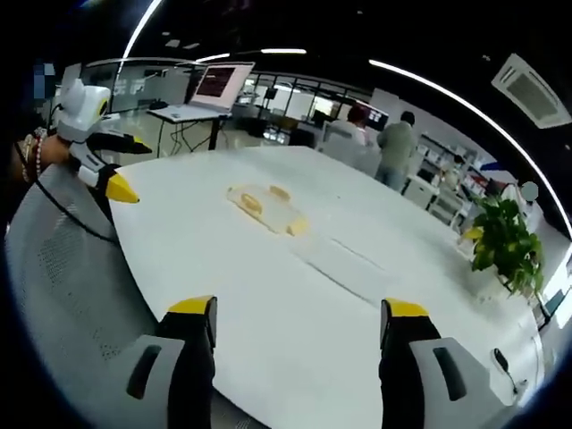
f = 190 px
How far is the point at x=169, y=130 from where the picture was taken? Tell me briefly. Roughly 3199 millimeters.
Range to the point at x=293, y=307? Tell me briefly. Estimated at 241 millimeters.
Find the depth of the point at x=233, y=228. Tell me briefly. Around 342 millimeters.
Which is closest to the camera between the point at x=441, y=280 and the point at x=412, y=124? Answer in a sentence. Pretty sure it's the point at x=441, y=280.
Compute the norm of the vector from the point at x=169, y=130 to the point at x=412, y=124. Tell me briefly. approx 4602 millimeters
